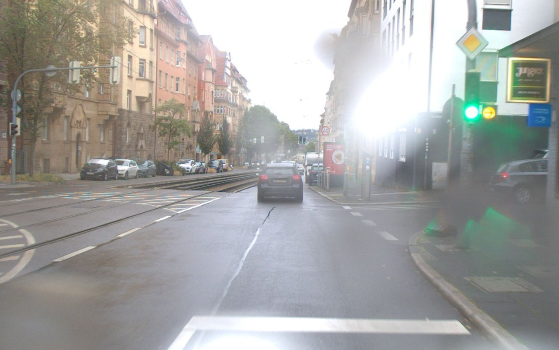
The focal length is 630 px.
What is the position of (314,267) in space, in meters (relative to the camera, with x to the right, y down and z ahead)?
(0.54, 1.32, 9.43)

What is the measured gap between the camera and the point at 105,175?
43.0 metres

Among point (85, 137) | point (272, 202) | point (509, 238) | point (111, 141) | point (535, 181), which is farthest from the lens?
point (111, 141)

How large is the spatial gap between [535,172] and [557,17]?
937 cm

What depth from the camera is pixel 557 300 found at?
675cm

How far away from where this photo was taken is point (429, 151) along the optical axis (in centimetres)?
2638

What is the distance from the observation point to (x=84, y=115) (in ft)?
169

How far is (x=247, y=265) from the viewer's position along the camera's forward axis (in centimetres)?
961

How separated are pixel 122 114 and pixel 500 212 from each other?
49.7 metres

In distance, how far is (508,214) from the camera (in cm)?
1746

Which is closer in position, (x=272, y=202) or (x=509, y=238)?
(x=509, y=238)

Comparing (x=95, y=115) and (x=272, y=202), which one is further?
(x=95, y=115)

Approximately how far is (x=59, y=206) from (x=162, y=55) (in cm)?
6026

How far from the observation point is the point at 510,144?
2623cm

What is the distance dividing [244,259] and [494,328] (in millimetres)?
5126

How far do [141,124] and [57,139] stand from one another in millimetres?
21874

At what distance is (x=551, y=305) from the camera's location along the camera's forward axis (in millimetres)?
6449

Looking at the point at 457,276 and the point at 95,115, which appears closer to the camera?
the point at 457,276

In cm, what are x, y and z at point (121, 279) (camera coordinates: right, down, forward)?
(-209, 133, 848)

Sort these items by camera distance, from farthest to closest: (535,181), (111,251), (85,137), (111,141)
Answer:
1. (111,141)
2. (85,137)
3. (535,181)
4. (111,251)

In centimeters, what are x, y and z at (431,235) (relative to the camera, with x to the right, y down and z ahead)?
(308, 117, 1253)

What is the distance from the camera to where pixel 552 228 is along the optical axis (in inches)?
446

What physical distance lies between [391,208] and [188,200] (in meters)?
7.84
